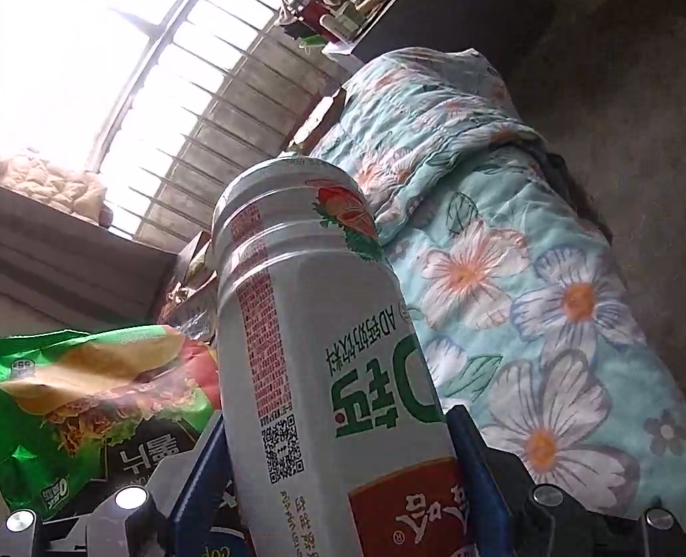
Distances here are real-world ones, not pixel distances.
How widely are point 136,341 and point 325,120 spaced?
0.347 m

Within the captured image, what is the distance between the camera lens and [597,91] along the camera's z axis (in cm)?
75.7

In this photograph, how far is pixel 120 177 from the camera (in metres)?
2.176

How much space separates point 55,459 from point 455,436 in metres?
0.167

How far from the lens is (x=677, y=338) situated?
45.4 cm

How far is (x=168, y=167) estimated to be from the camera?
2.241m

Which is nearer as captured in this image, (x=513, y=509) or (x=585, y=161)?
(x=513, y=509)

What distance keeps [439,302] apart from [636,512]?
0.467 ft

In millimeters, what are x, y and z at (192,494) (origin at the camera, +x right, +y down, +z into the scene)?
(-34, 48, 78)

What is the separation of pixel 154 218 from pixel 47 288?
1176 millimetres

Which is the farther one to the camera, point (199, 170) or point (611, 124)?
point (199, 170)

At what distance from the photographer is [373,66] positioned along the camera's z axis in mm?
463

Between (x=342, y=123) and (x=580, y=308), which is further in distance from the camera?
(x=342, y=123)

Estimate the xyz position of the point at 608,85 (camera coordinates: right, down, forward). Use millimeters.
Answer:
(614, -465, 732)

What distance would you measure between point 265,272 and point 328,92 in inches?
93.76

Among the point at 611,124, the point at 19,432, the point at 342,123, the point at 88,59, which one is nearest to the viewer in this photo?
the point at 19,432

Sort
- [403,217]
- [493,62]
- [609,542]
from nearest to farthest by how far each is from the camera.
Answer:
[609,542] → [403,217] → [493,62]

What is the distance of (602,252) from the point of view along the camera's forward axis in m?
0.167

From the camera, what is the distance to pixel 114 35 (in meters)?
1.738

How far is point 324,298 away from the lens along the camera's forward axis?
10.4cm

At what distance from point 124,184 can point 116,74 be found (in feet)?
2.252

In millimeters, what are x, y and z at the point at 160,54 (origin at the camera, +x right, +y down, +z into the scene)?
(-987, -1262, 1860)

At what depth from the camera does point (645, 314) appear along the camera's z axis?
1.689 ft
